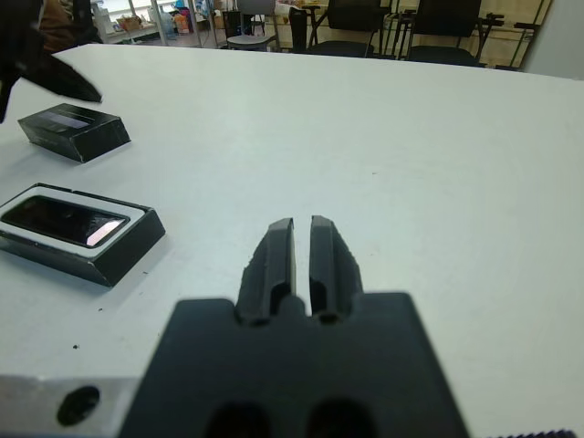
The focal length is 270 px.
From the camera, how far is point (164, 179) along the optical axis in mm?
237

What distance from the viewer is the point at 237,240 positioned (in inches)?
7.12

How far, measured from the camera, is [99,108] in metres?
0.38

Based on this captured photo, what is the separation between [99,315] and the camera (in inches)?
5.59

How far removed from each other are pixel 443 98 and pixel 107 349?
46.4cm

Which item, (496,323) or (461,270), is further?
(461,270)

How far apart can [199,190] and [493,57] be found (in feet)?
8.96

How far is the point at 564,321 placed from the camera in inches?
5.34

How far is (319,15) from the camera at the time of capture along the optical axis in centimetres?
218.5

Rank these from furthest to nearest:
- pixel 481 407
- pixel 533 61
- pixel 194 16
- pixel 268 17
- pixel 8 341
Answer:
1. pixel 194 16
2. pixel 268 17
3. pixel 533 61
4. pixel 8 341
5. pixel 481 407

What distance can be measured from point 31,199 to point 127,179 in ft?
0.23

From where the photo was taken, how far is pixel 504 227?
0.19 metres

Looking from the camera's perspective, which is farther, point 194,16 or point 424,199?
point 194,16

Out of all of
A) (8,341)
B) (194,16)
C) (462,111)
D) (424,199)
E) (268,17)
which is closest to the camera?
(8,341)

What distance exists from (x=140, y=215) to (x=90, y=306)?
0.187 ft

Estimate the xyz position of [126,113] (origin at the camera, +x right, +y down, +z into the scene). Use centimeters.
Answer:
(-23.1, -16.0, 35.5)

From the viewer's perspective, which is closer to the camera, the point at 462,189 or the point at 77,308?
the point at 77,308

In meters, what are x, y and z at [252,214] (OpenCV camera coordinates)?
(-0.036, -0.014, 0.200)

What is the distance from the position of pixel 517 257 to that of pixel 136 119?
41.3 centimetres

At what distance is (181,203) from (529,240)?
0.817ft

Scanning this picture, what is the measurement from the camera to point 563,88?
429 millimetres

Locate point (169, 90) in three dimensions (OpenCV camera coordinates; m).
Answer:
(-0.207, -0.225, 0.422)

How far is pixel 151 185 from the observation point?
0.753 ft
